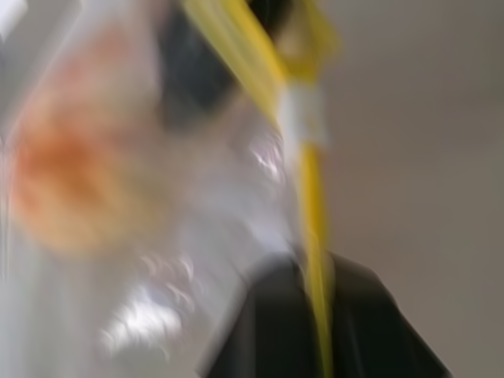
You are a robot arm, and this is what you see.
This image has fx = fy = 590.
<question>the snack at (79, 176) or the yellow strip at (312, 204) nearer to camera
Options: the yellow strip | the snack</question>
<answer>the yellow strip</answer>
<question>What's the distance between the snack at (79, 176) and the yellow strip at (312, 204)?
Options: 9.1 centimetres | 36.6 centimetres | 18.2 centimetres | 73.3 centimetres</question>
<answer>9.1 centimetres</answer>
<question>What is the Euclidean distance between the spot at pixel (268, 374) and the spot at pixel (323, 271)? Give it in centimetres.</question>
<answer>1.9 centimetres</answer>
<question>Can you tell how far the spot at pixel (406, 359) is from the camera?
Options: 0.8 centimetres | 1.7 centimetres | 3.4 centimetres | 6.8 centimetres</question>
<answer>6.8 centimetres</answer>
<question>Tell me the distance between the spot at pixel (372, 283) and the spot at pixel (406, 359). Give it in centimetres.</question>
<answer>1.3 centimetres</answer>
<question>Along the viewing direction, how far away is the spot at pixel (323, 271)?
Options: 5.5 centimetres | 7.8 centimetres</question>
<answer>7.8 centimetres</answer>
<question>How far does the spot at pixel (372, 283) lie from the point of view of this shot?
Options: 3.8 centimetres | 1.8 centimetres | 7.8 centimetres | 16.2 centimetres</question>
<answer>7.8 centimetres</answer>
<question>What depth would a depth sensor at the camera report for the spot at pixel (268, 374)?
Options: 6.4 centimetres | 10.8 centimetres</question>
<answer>6.4 centimetres</answer>
